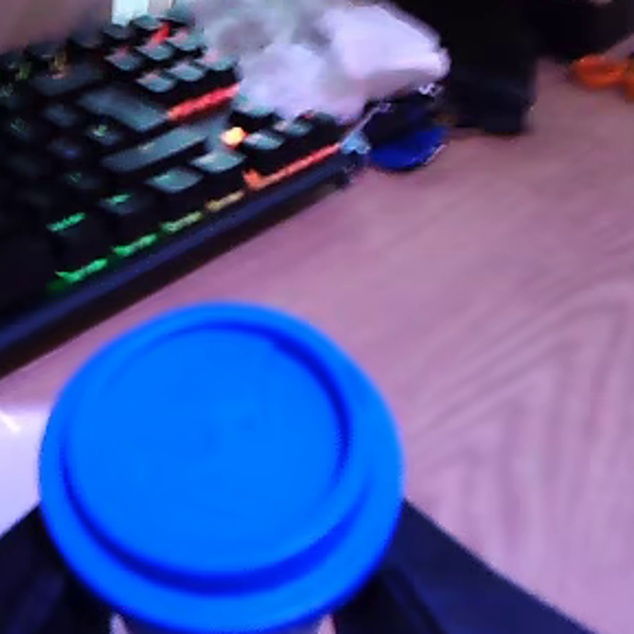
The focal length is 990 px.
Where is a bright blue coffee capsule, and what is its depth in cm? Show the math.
Location: (220, 474)
Edge pixels: (94, 355), (342, 604)
Apparent size = sqrt((342 - 94)^2 + (604 - 355)^2) = 351 px
Physical size: about 3.5 cm
Distance = focal length * physical size / apparent size = 990 * 3.5 / 351 = 9.9 cm
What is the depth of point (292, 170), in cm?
38.5
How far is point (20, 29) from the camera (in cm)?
44.6
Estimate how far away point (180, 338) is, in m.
0.11
